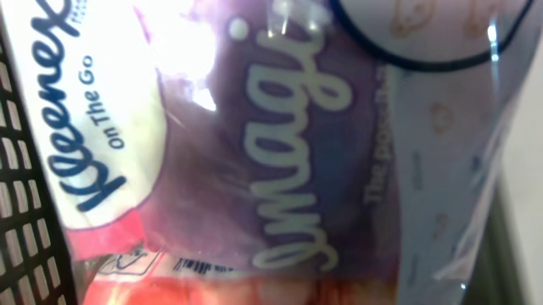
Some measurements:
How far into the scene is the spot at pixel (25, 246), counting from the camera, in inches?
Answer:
8.4 in.
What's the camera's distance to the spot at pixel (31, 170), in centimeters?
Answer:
24.1 cm.
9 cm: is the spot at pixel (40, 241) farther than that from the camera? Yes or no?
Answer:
Yes.
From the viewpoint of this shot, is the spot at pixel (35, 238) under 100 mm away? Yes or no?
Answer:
No.
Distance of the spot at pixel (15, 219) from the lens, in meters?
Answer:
0.212 m.
